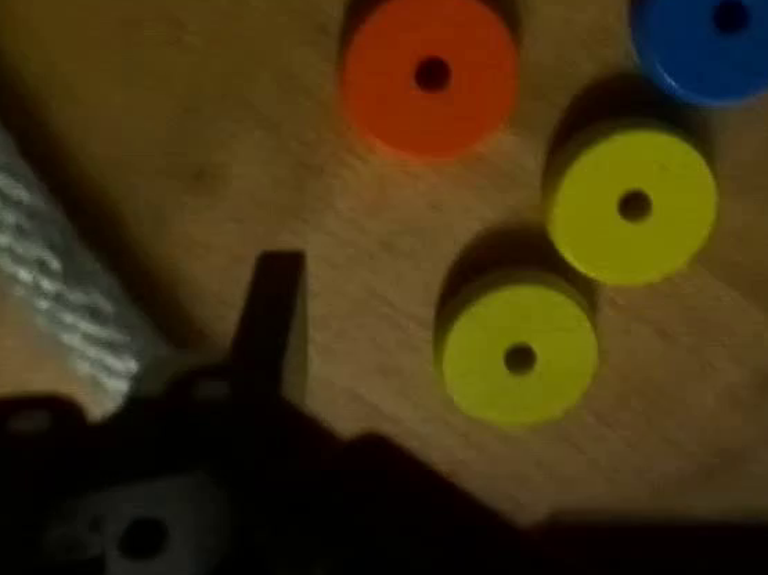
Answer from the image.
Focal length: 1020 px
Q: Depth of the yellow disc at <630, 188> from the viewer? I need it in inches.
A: around 8.2 in
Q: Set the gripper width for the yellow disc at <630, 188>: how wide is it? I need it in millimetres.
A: around 35 mm
